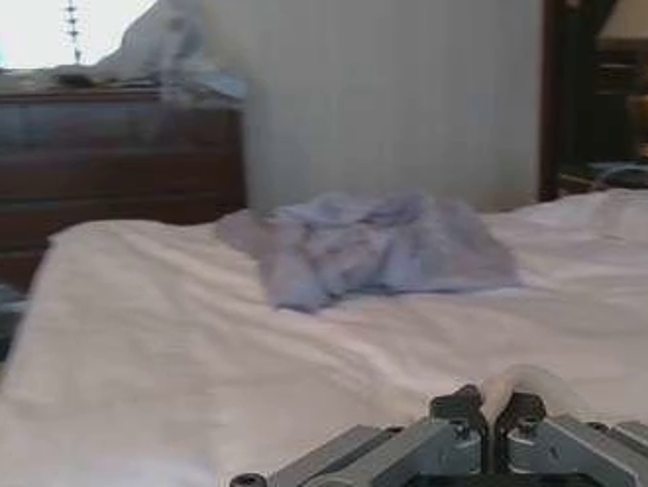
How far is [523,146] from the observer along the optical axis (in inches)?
154.07

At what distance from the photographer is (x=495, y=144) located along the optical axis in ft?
12.723

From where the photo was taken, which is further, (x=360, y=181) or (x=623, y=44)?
(x=360, y=181)

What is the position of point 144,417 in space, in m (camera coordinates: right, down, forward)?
(-0.162, 0.160, 0.745)

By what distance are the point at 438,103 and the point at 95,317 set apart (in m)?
2.931

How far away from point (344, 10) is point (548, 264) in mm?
2530

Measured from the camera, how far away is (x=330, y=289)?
1.092 meters

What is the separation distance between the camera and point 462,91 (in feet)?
12.384

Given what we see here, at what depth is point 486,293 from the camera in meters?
1.135

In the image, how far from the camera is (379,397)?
31.29 inches

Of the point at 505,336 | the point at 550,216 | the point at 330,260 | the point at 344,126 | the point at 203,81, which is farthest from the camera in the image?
the point at 344,126

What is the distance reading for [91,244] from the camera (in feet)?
4.763

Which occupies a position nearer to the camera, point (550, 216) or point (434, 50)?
point (550, 216)

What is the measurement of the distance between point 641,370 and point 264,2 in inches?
118.14

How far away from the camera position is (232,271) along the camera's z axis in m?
1.287

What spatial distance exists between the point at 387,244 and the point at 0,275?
2245mm

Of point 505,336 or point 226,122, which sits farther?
point 226,122

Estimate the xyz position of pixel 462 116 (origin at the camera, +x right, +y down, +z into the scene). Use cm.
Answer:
(69.4, -63.4, 380.5)

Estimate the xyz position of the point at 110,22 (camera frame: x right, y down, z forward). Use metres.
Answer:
(-0.867, -0.916, 3.338)

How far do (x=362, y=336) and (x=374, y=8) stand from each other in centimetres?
292.9

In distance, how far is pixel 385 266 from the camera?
114.9cm

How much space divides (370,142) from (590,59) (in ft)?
3.867

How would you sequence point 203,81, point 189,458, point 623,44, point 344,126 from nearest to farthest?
point 189,458 < point 623,44 < point 203,81 < point 344,126
